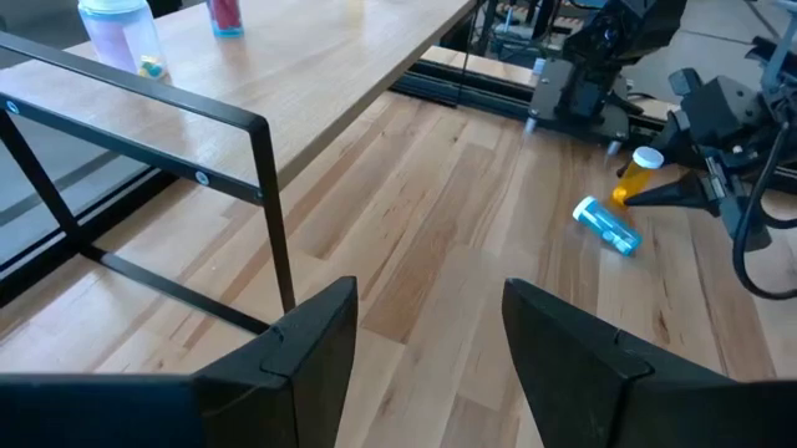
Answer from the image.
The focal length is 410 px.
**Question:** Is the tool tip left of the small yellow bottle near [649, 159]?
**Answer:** Yep

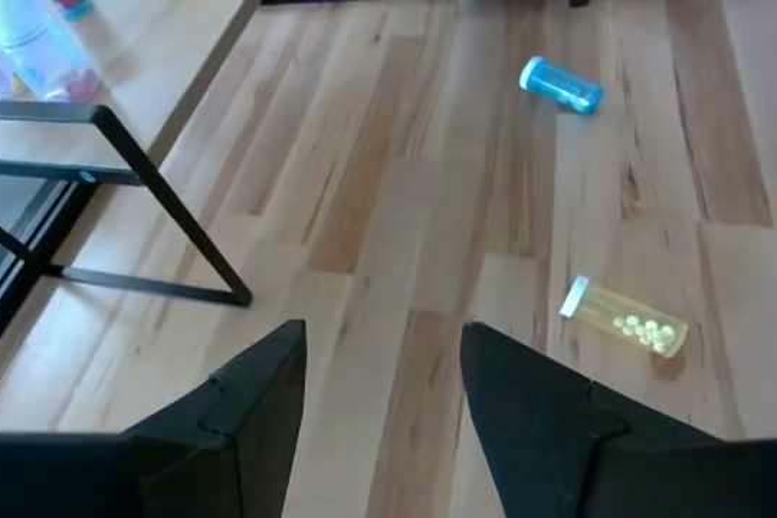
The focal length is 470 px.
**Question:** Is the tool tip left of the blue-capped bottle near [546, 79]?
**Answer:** Yep

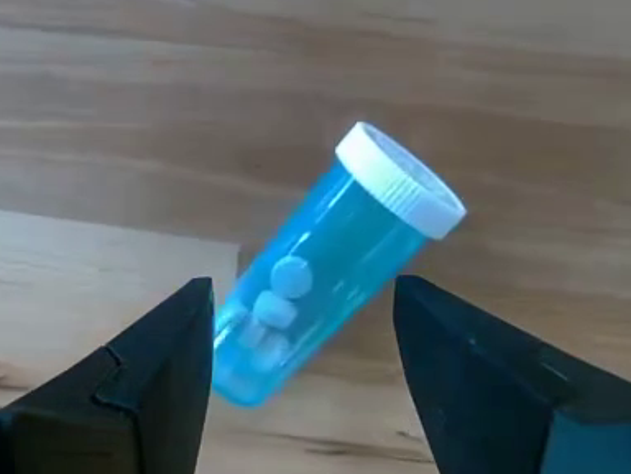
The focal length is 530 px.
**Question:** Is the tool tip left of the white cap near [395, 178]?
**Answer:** Yep

